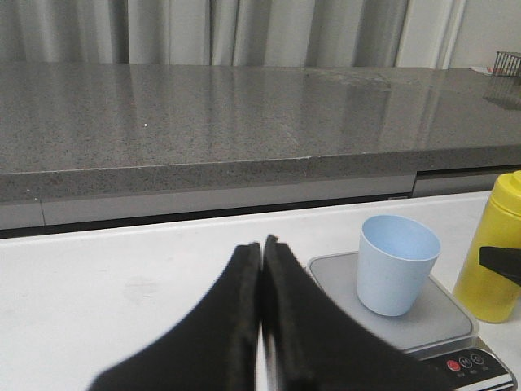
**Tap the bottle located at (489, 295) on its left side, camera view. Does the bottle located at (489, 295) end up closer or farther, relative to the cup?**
farther

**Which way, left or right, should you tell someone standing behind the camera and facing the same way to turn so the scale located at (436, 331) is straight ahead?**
right

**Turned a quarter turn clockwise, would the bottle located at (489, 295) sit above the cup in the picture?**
no

